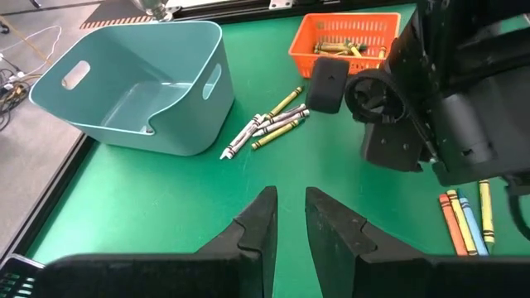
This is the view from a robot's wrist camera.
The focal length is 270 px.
Q: Give the lateral move that would center the gripper on the orange basket at <370, 29>. Round it. Don't use digits.
A: Right sixteen centimetres.
Q: Tell me the gap between the fingertips and the blue crayon. Round it. Don't use digits.
A: Twenty-seven centimetres.
Q: Along the approach direction, how far is the orange basket at <370, 29> past the fingertips? Round it. Don't use digits.
A: Thirty-nine centimetres.
Q: Suppose you drive the end effector forward by 30 centimetres. Would you still come up short of the black basket at <19, 268>?
A: Nope.
Q: The black basket at <19, 268>, relative to the gripper: left side or right side?
A: Left.
